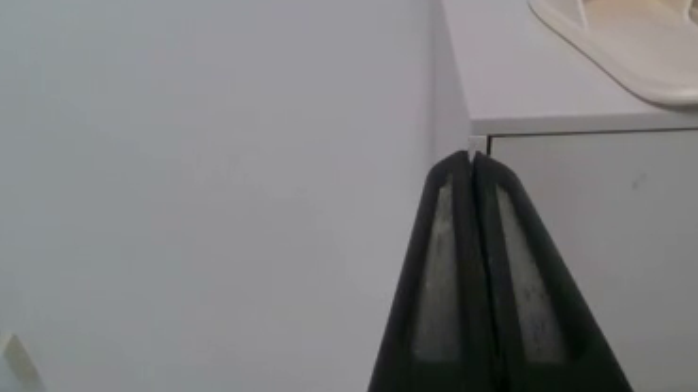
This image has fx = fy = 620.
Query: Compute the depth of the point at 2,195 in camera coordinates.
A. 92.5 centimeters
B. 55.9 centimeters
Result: B
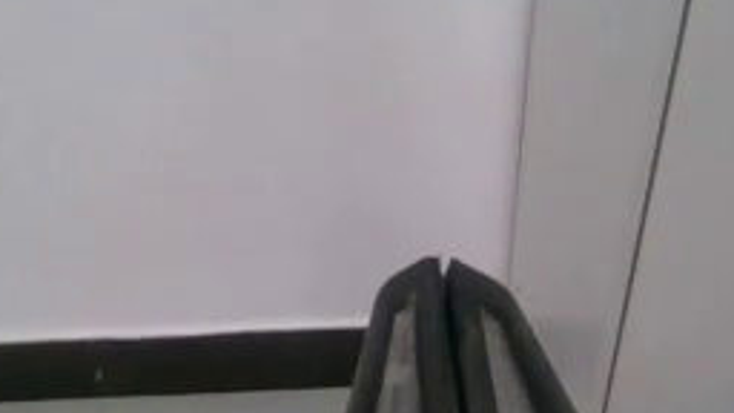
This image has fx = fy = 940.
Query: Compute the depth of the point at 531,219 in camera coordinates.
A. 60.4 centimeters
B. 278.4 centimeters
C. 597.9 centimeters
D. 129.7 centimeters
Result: A
